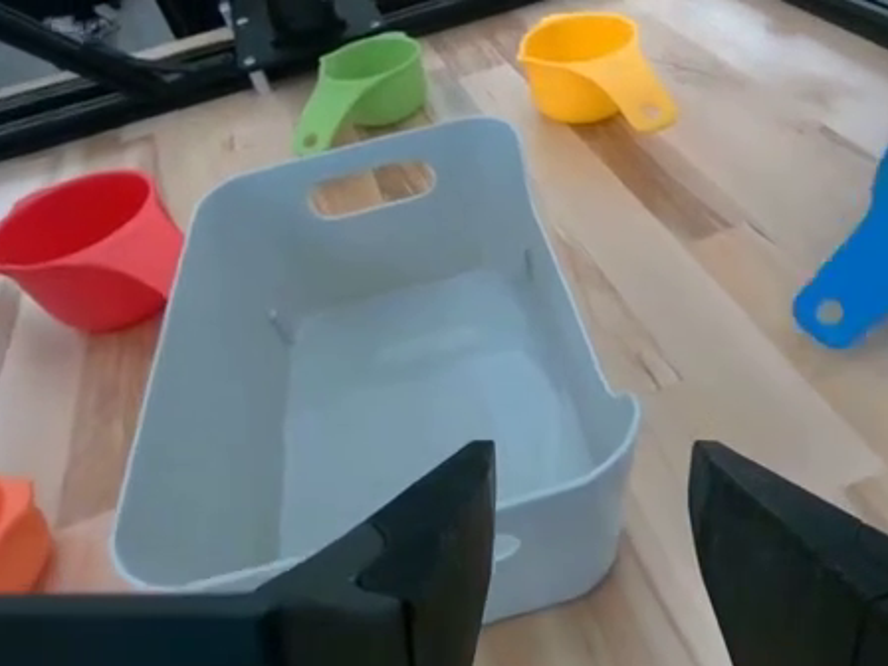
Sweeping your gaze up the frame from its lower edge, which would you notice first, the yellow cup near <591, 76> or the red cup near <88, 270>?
The red cup
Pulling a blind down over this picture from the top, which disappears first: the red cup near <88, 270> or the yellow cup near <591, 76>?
The yellow cup
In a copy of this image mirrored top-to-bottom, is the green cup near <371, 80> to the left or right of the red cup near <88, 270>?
Right
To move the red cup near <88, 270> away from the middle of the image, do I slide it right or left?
Left
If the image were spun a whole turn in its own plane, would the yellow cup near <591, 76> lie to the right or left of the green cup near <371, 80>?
Right
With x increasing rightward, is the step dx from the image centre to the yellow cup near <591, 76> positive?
Yes
